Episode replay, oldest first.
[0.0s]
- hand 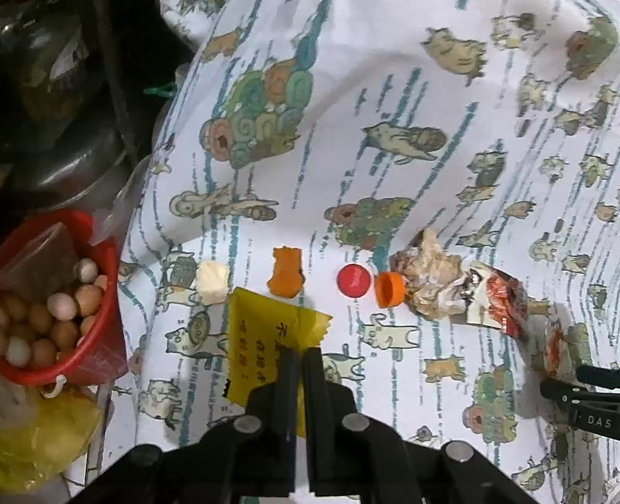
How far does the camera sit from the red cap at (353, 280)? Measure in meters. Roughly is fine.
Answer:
The red cap at (353, 280) sits about 0.28 meters away.
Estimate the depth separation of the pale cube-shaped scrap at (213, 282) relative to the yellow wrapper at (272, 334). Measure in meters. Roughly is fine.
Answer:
The pale cube-shaped scrap at (213, 282) is 0.13 meters farther back.
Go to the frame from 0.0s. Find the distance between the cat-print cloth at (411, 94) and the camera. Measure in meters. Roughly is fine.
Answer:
0.16 meters or so.
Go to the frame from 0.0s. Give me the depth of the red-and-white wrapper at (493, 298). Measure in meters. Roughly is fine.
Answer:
The red-and-white wrapper at (493, 298) sits about 0.28 meters away.
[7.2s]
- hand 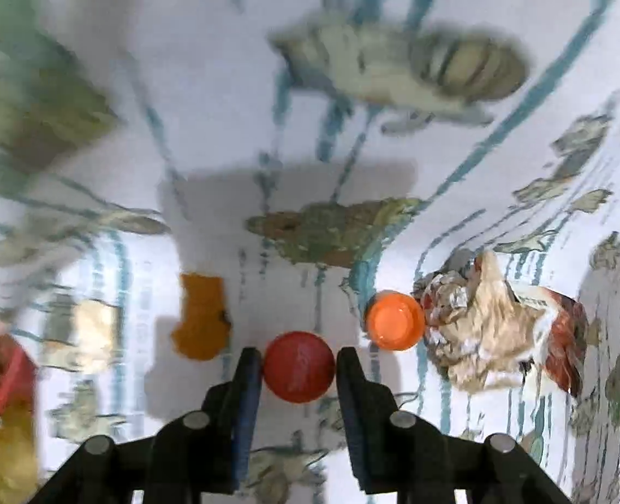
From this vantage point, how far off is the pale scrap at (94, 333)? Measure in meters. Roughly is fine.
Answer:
It's roughly 0.15 meters from the lens.
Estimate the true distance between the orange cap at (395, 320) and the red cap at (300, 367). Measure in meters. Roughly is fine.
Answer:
It's about 0.06 meters.
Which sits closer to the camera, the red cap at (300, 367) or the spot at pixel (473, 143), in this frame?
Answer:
The spot at pixel (473, 143).
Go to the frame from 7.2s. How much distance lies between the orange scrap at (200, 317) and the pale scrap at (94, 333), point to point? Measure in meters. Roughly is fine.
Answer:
~0.06 meters
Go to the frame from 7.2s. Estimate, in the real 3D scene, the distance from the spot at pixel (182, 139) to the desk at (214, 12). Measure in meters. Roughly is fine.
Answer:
It comes to 0.04 meters.
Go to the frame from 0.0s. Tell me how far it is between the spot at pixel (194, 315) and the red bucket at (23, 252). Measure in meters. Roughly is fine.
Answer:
Around 0.23 meters, point to point.
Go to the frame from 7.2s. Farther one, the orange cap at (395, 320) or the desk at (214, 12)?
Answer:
My answer is the orange cap.
